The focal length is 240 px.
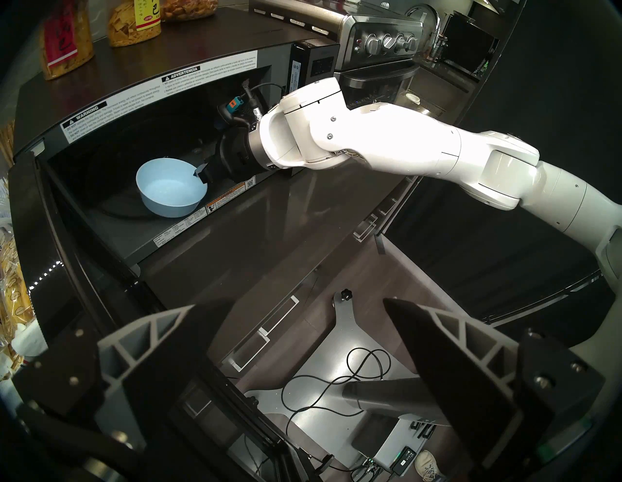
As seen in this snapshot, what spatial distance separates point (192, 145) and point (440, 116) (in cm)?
109.2

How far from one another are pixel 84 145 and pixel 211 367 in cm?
58.1

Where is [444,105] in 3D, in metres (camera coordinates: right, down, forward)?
(0.797, -0.794, 1.273)

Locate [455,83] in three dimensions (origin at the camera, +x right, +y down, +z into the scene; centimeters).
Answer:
(94.6, -101.4, 134.0)

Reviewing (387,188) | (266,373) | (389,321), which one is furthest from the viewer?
(389,321)

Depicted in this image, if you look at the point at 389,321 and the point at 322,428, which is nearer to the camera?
the point at 322,428

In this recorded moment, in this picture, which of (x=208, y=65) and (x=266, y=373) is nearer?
(x=208, y=65)

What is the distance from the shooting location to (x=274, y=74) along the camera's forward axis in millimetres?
376

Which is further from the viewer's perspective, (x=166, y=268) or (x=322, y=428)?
(x=322, y=428)

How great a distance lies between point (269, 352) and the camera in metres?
1.131

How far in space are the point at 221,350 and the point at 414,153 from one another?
401 millimetres

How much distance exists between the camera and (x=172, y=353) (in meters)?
0.072

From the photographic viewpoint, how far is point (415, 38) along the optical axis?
0.552 meters

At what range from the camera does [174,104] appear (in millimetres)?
585

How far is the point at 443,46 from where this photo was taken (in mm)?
1398

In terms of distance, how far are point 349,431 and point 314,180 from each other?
108.0 cm

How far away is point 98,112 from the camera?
20.9 cm

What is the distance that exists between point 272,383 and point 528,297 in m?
1.327

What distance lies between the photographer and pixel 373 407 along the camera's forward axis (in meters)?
0.770

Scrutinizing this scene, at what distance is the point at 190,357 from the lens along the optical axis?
8.1cm

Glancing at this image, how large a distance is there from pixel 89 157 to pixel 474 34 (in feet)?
7.308

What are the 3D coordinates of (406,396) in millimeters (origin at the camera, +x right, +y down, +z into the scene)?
(259, 423, 581)

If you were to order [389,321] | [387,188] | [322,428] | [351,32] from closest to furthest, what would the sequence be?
1. [351,32]
2. [387,188]
3. [322,428]
4. [389,321]
